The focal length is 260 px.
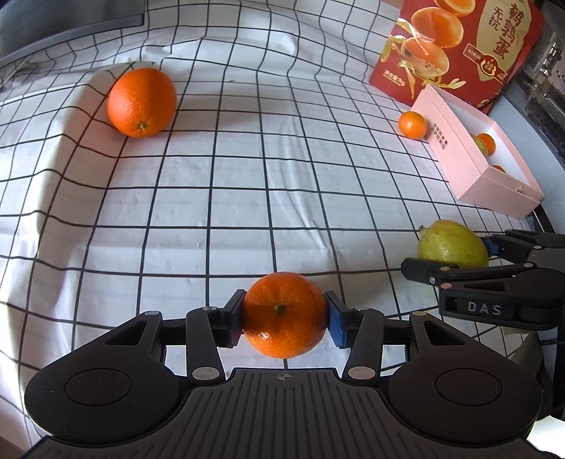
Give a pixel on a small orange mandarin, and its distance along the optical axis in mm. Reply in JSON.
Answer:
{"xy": [284, 314], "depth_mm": 118}

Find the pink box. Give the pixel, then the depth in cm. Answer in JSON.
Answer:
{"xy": [456, 141], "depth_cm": 27.9}

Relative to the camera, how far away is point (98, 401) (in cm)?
4.1

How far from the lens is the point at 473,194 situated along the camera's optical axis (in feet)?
0.889

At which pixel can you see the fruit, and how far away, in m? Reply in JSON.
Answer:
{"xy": [452, 244], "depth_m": 0.172}

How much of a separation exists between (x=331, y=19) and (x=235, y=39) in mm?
180

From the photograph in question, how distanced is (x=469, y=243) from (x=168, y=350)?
0.741 ft

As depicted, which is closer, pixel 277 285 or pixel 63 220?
pixel 277 285

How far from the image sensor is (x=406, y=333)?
83 mm

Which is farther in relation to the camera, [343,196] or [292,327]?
[343,196]

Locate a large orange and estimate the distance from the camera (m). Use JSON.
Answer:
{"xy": [141, 102], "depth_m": 0.184}

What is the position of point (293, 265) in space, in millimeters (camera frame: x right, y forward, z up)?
(8, 190, -23)

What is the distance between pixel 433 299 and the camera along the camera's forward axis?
0.200m

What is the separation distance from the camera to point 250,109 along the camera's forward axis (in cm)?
28.1

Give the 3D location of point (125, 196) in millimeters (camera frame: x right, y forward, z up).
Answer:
(-130, 190, 30)

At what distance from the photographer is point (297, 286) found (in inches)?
5.01

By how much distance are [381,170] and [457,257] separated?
140 millimetres

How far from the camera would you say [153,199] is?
194 mm

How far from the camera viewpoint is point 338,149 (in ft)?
0.901

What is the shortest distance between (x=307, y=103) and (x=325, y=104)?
2.7 cm

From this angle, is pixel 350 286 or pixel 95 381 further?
pixel 350 286
